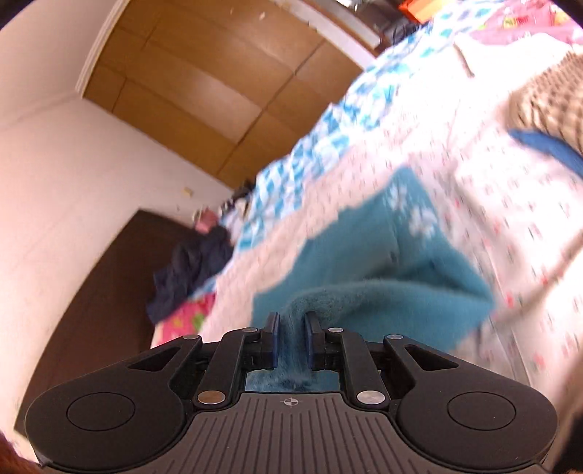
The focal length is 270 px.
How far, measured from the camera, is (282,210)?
34.35 inches

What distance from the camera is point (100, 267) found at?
3.844 ft

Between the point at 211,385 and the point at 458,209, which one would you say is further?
the point at 458,209

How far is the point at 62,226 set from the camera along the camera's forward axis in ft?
3.834

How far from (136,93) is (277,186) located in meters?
1.989

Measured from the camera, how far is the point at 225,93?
78.18 inches

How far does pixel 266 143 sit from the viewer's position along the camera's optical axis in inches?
89.92

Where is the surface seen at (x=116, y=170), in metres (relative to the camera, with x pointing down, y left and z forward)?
(-0.632, 1.360, 1.718)

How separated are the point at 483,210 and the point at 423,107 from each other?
0.335 meters

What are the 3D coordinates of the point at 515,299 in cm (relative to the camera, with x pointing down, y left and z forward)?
(4.2, -19.7, 17.9)

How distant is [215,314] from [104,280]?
764 millimetres

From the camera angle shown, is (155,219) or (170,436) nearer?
(170,436)

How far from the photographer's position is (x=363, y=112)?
74.7cm

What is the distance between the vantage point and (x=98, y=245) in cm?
129.3

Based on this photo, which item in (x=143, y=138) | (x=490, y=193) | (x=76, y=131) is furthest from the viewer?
(x=143, y=138)

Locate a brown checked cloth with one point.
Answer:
(547, 102)

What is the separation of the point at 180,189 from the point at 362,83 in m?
1.711

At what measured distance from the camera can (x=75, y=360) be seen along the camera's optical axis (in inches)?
31.75
